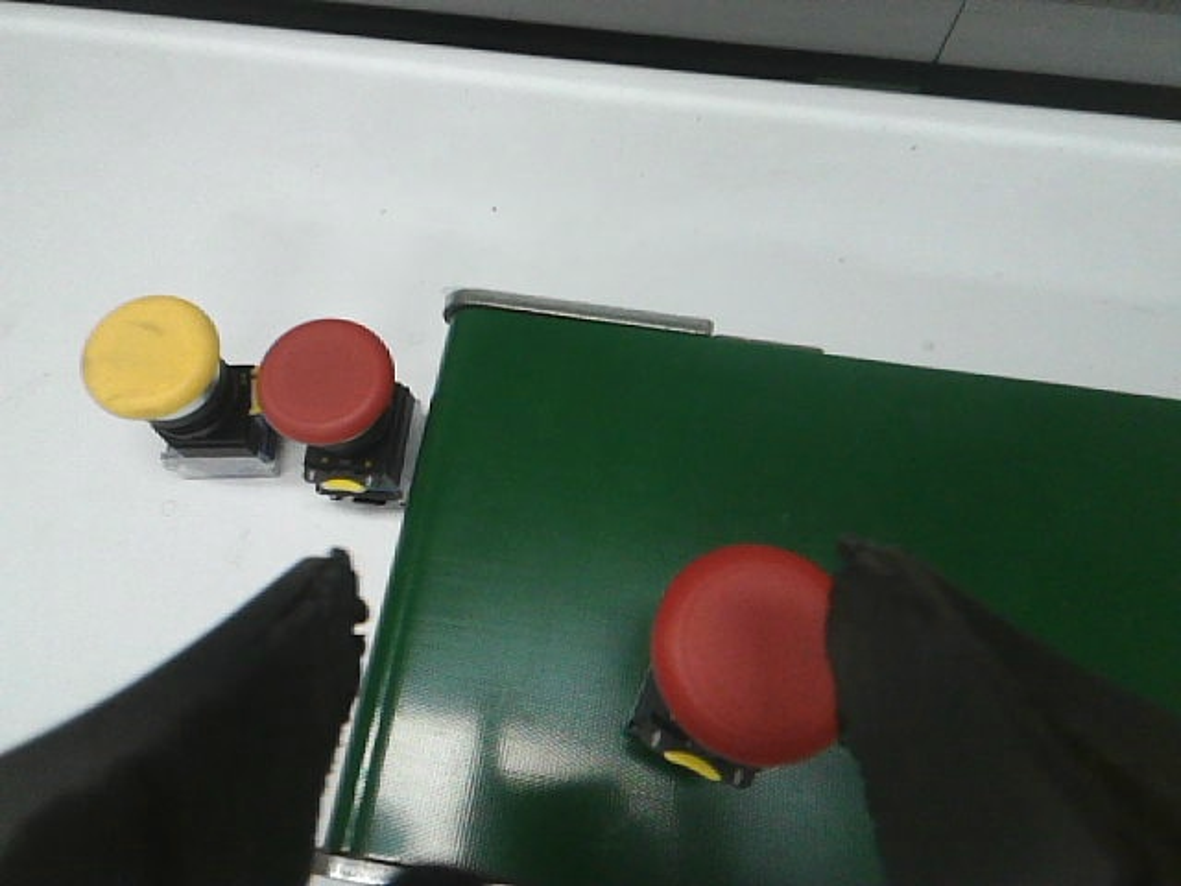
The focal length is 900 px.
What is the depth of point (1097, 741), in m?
0.07
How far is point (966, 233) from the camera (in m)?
0.36
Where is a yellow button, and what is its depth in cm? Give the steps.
Pixel: (154, 351)
Edges: (83, 358), (218, 358)
Span in pixels = 218 - 83 = 135 px
Physical span ≈ 3.7 cm
Distance = focal length · physical span / span in pixels = 900 · 3.7 / 135 = 24.7 cm
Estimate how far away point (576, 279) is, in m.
0.35
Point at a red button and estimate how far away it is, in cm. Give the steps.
Pixel: (740, 650)
Edges: (738, 545), (748, 764)
Span in pixels = √((748 - 738)² + (764 - 545)²) = 219 px
Physical span ≈ 3.9 cm
Distance = focal length · physical span / span in pixels = 900 · 3.9 / 219 = 16.0 cm
